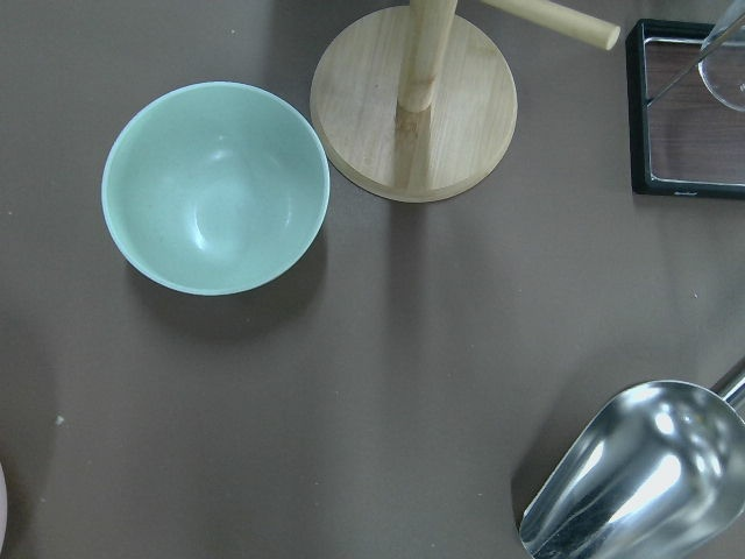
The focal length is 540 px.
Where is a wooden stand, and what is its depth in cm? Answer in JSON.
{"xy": [413, 111], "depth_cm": 38.1}
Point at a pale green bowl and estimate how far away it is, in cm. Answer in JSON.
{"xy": [215, 188], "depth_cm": 36.7}
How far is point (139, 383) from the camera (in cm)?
35.2
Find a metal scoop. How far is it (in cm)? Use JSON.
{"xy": [634, 478], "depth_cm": 32.8}
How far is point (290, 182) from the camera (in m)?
0.354
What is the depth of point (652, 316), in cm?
37.2
